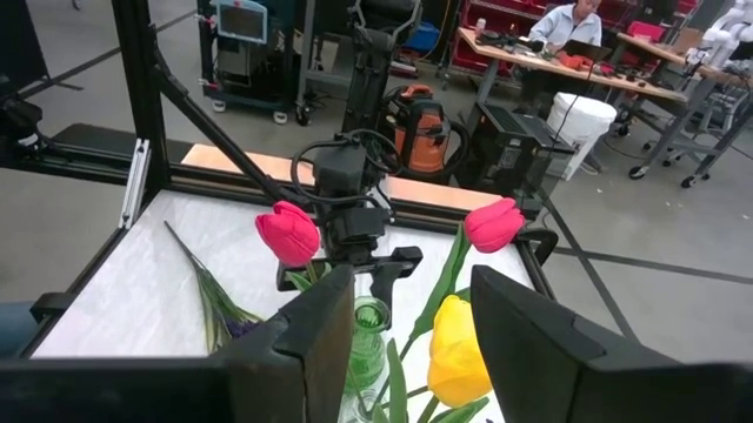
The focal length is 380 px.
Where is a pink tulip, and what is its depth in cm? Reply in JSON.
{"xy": [288, 233], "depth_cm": 24.6}
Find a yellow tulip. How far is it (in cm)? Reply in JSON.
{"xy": [459, 383], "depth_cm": 19.1}
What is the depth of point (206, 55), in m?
2.563
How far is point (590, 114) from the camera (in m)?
2.627
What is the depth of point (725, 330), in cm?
204.3
